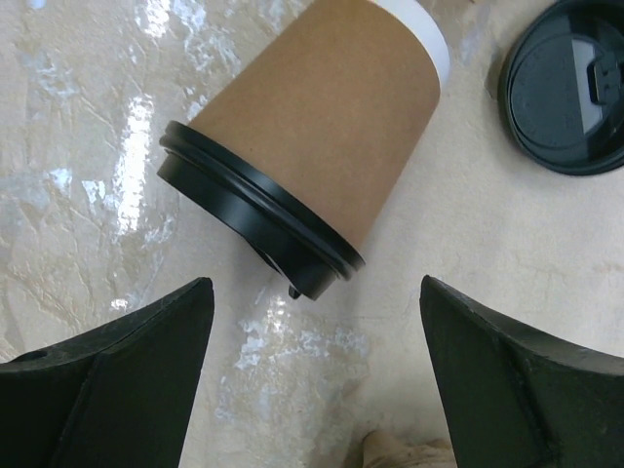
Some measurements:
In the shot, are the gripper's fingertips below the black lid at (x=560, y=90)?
Yes.

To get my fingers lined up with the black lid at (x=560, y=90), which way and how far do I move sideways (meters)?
Right by 0.131m.

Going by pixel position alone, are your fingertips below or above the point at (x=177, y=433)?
Above.

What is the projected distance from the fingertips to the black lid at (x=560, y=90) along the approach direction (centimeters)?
11.2cm.

